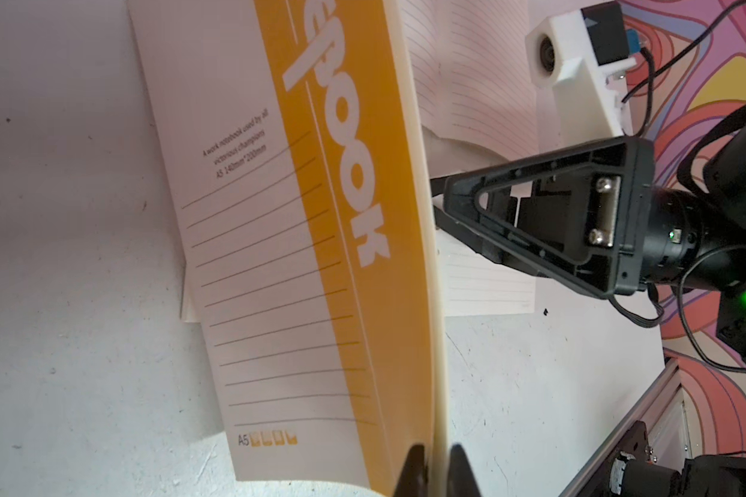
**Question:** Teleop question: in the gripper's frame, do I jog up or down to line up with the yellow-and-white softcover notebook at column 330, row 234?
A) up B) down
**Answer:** A

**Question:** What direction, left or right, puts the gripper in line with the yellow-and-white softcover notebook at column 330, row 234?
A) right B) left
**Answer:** B

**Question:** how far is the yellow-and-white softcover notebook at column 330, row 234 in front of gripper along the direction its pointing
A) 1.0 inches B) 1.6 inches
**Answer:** B

